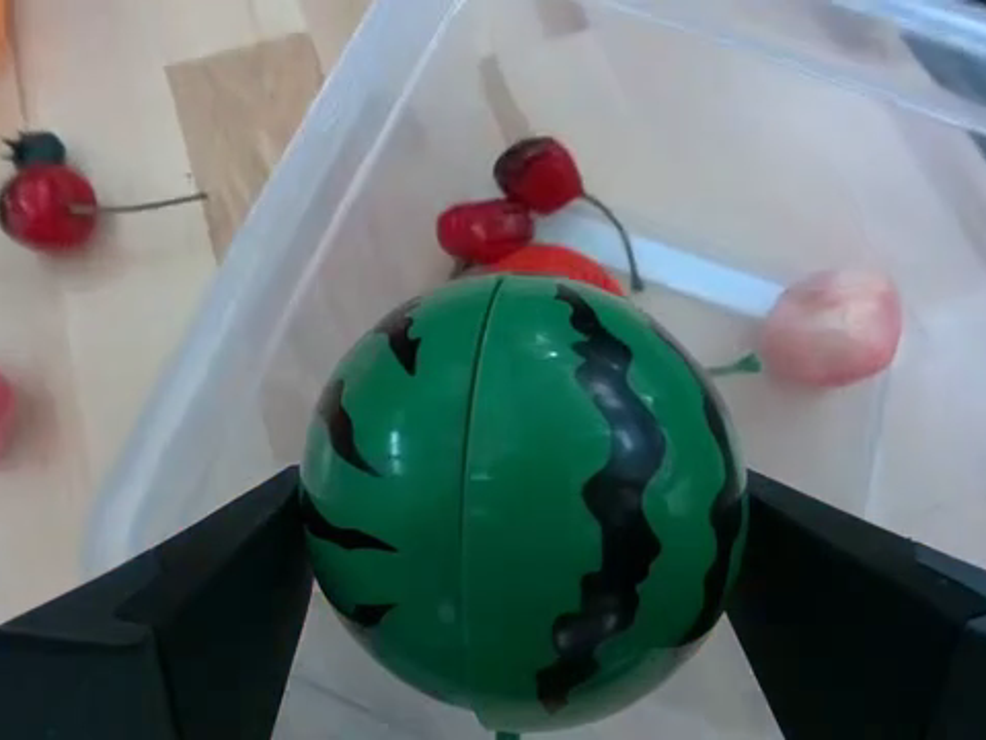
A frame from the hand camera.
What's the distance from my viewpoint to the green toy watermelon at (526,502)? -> Close to 7.1 centimetres.
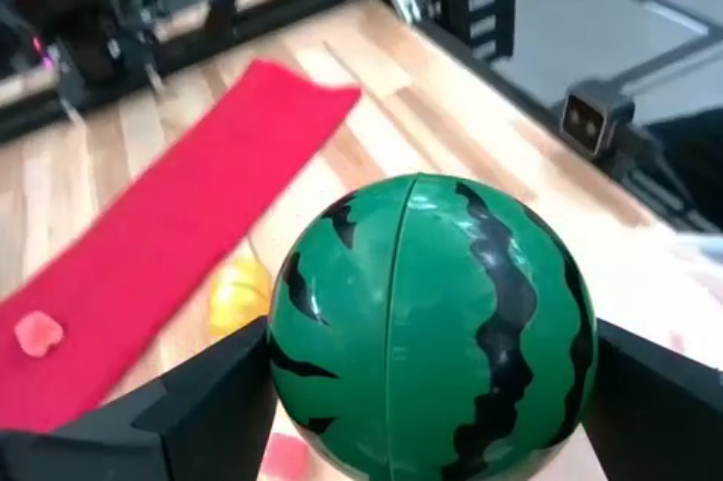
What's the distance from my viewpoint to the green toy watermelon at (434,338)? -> Close to 7.1 centimetres.
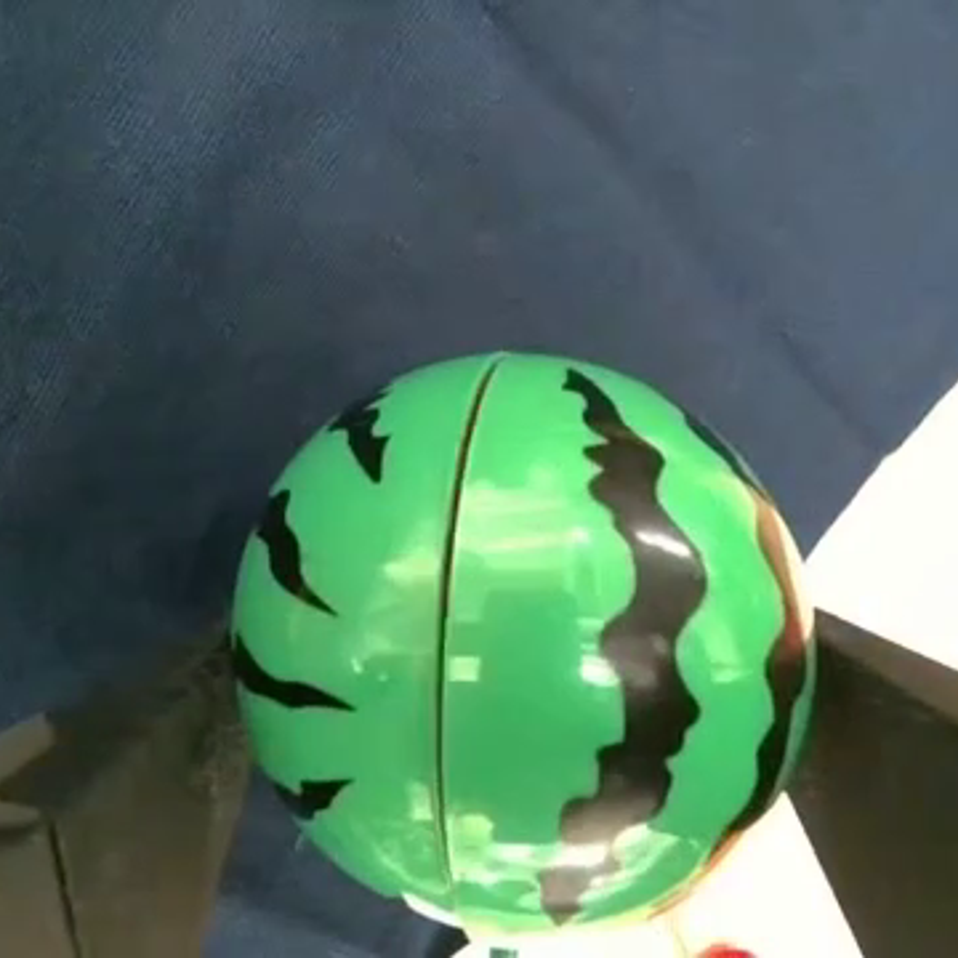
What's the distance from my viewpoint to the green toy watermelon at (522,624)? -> Close to 7.1 centimetres.
